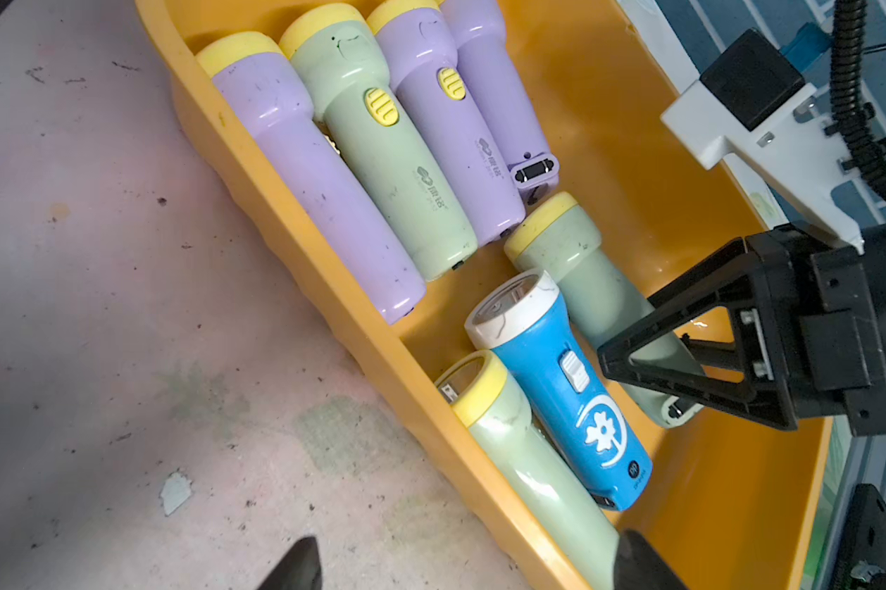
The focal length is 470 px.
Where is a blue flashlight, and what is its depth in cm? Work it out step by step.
Position in the image: (518, 321)
Edges: (496, 289), (646, 483)
Apparent size = sqrt((646 - 496)^2 + (483 - 289)^2) = 245 px
Physical size: about 11.9 cm
Distance = focal length * physical size / apparent size = 470 * 11.9 / 245 = 22.8 cm
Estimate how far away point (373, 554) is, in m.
0.195
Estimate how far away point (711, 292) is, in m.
0.208
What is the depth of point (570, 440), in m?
0.223
